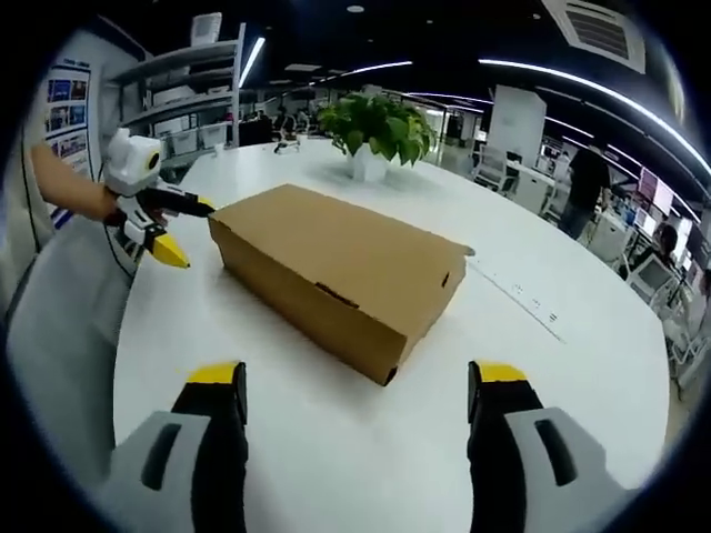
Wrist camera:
pixel [181, 193] range from camera: 26 cm
the plant at [373, 133] range from camera: 59 cm
pixel [411, 459] range from camera: 14 cm
pixel [330, 311] range from camera: 18 cm
